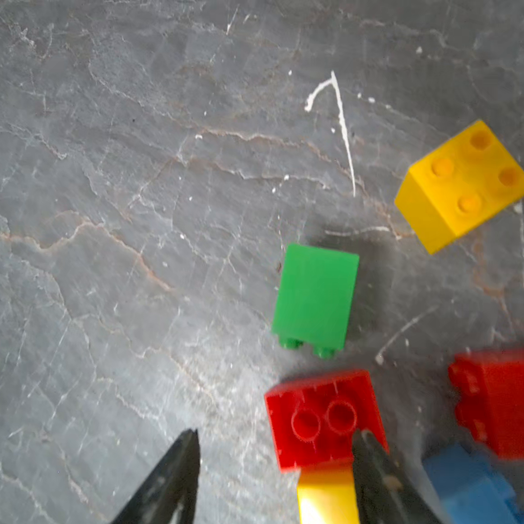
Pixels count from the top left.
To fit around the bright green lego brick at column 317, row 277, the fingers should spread 31 mm.
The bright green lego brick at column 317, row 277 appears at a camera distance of 130 mm.
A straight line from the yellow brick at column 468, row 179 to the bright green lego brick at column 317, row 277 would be 67 mm long.
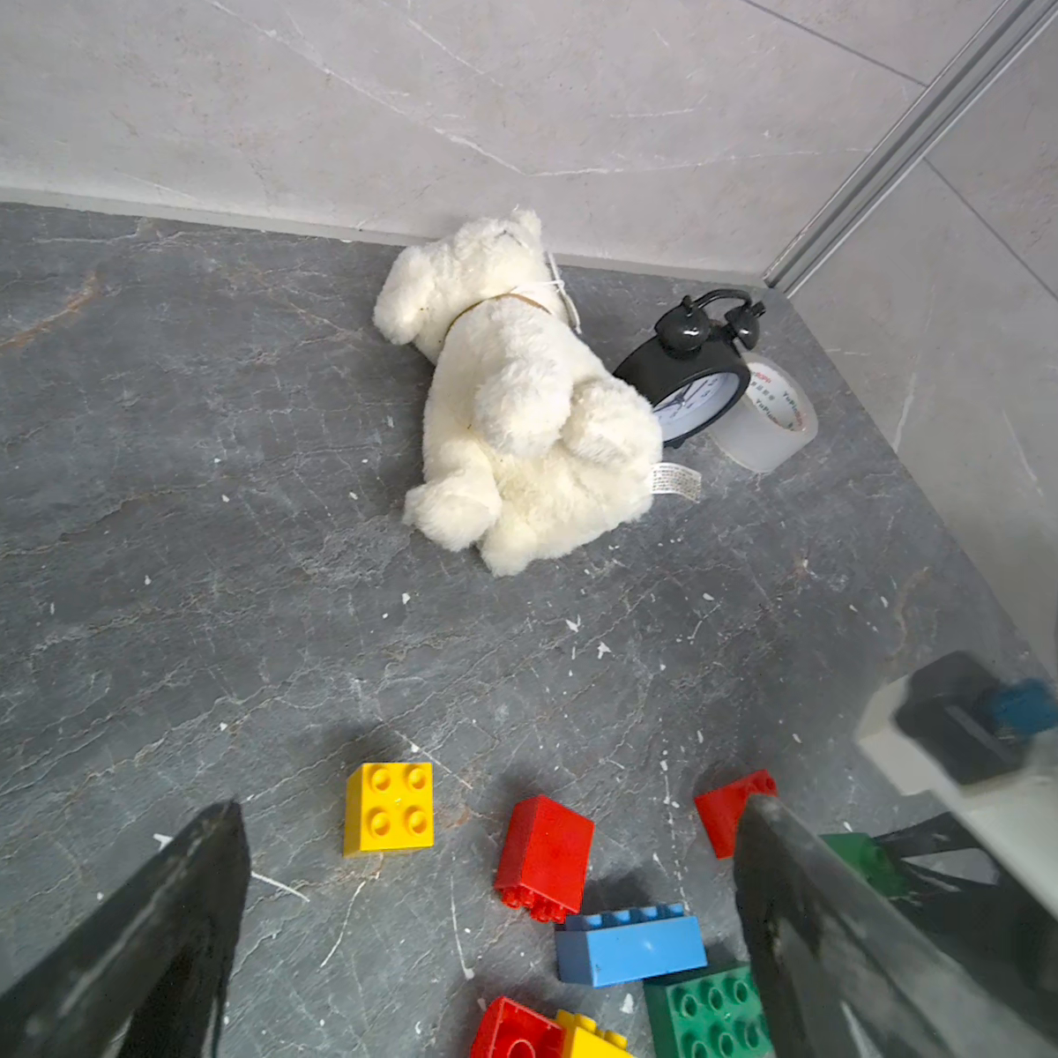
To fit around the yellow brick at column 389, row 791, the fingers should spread 38 mm.
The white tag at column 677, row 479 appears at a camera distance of 360 mm.
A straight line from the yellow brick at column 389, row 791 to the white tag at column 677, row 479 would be 230 mm long.
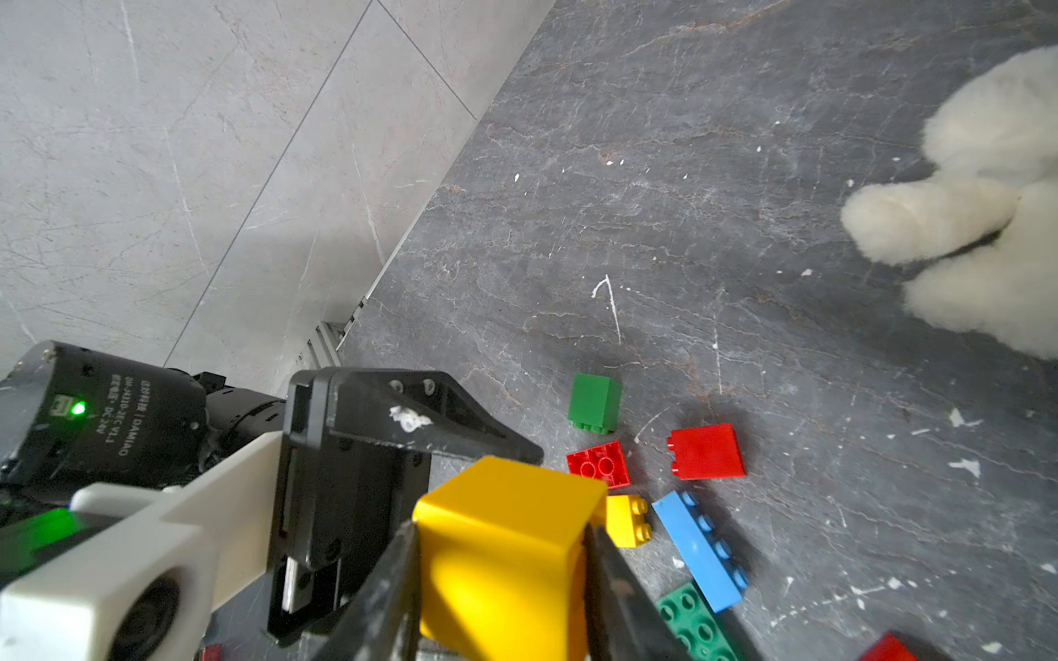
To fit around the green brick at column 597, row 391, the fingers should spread 39 mm.
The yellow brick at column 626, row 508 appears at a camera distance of 267 mm.
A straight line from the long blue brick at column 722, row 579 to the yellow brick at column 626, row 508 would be 66 mm long.
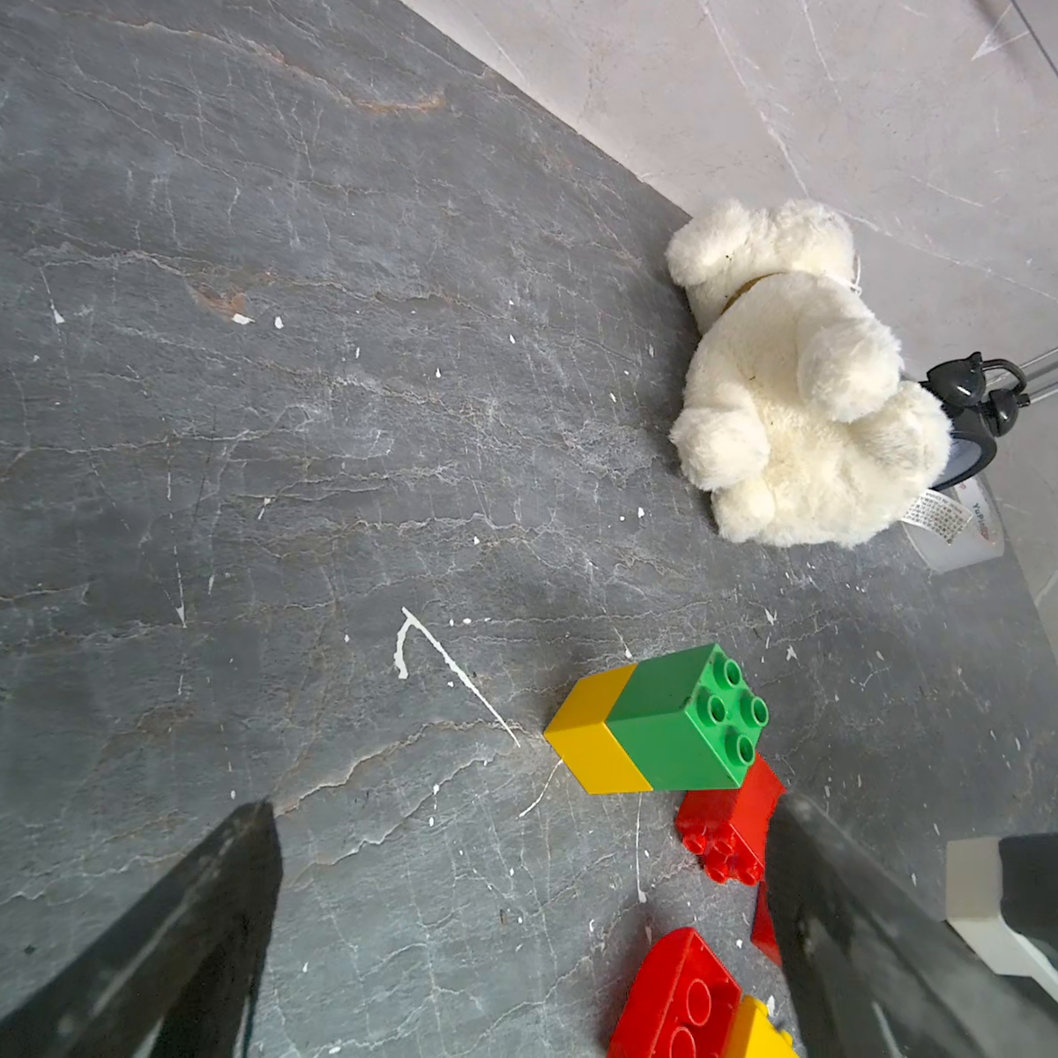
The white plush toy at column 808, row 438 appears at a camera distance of 342 mm.
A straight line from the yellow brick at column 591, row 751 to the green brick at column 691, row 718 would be 56 mm long.
